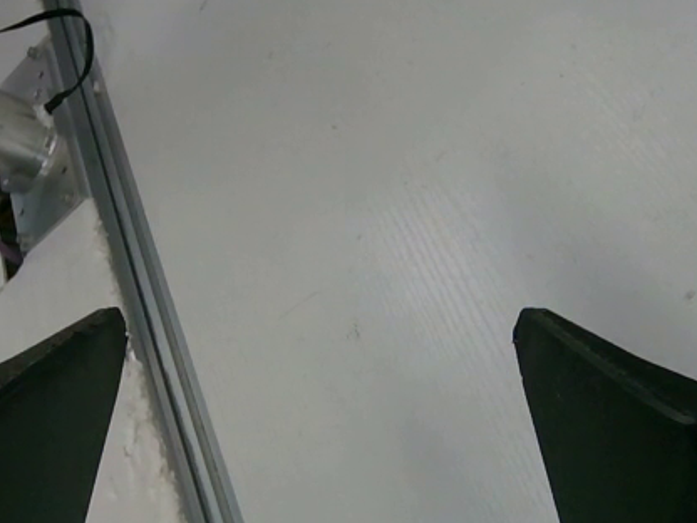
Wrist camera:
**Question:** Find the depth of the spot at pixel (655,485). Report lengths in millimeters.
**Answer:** 91mm

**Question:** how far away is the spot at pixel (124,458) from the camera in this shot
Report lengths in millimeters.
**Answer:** 438mm

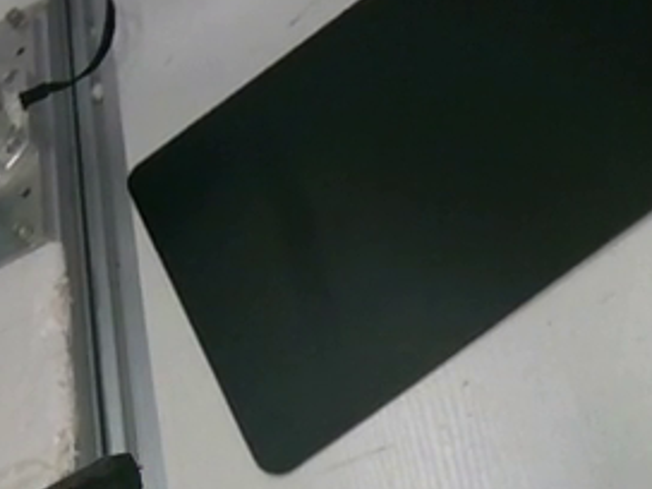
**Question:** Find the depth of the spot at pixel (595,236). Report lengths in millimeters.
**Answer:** 384mm

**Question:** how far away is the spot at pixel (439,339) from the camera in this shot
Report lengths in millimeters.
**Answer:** 392mm

